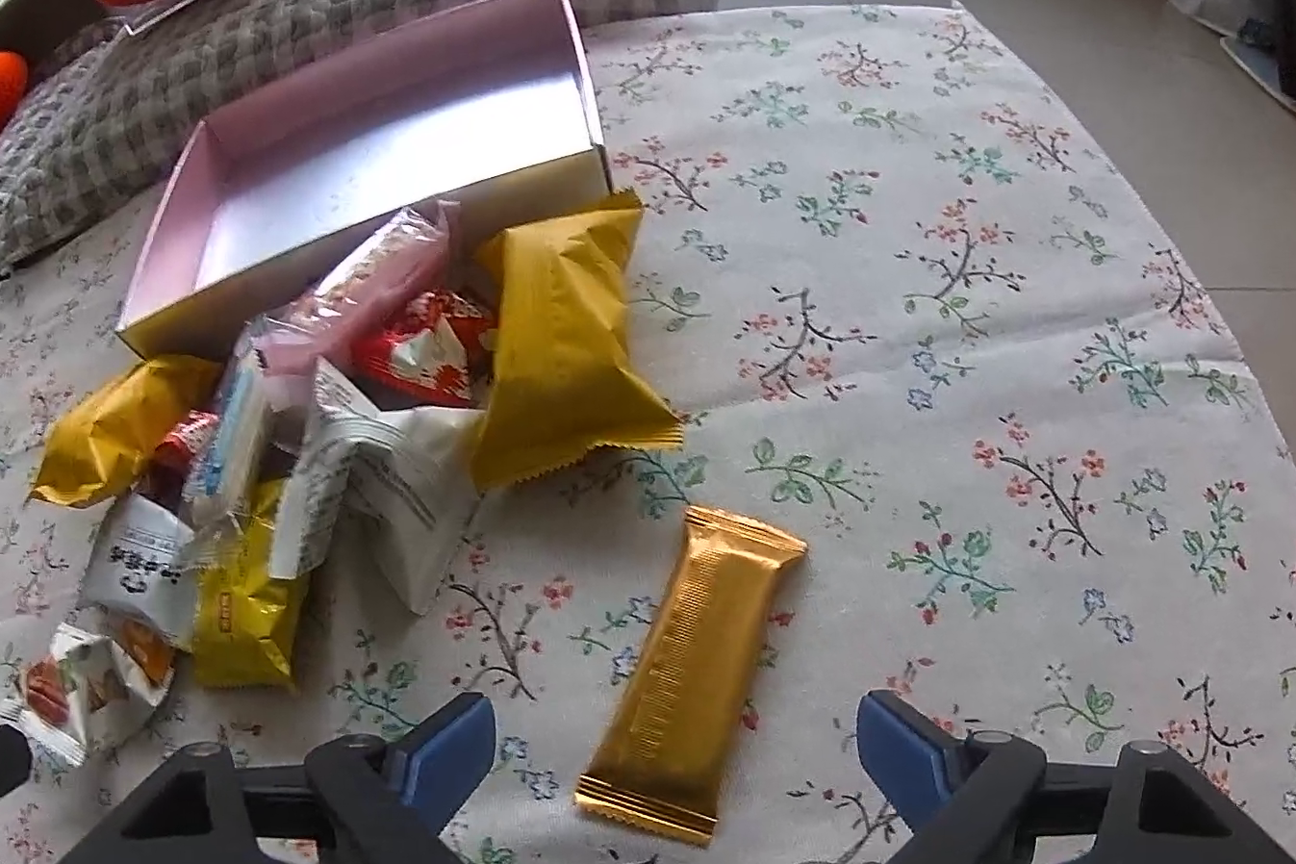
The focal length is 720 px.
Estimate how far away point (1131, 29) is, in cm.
88.0
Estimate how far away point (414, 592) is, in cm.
22.8
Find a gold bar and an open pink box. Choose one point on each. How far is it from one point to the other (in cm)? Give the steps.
Gold bar: at (692, 677), depth: about 21.1 cm
Open pink box: at (374, 163), depth: about 33.5 cm
Gap across the image: about 30.5 cm
Depth gap = 33.5 - 21.1 = 12.4 cm
Straight-line distance = sqrt(gap across the image^2 + depth gap^2) = sqrt(30.5^2 + 12.4^2) = 32.9 cm
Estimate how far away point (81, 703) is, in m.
0.197
